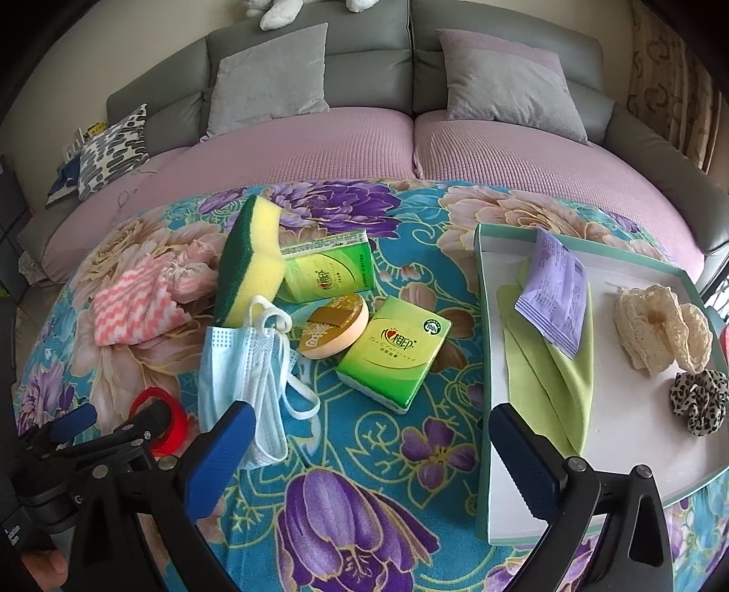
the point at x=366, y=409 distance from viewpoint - 17cm.
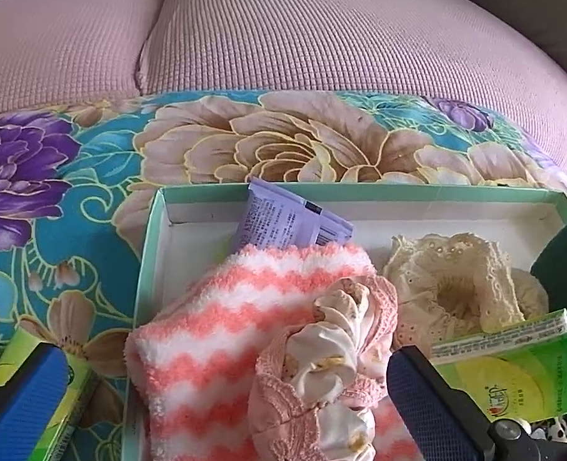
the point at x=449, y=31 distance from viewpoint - 49cm.
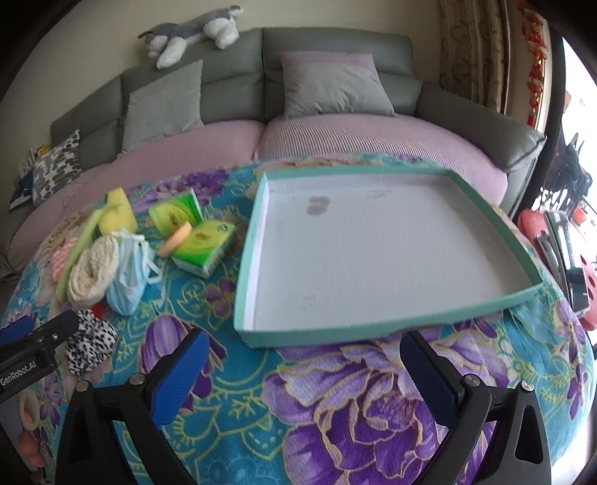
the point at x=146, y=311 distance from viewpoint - 19cm.
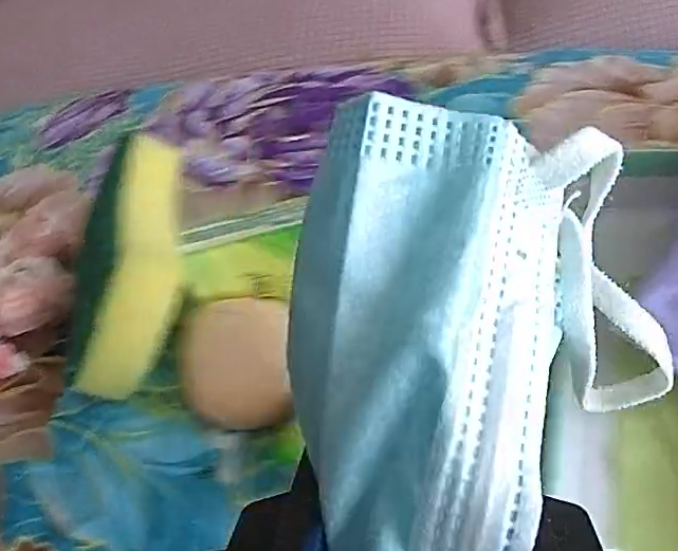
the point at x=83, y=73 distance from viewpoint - 51cm.
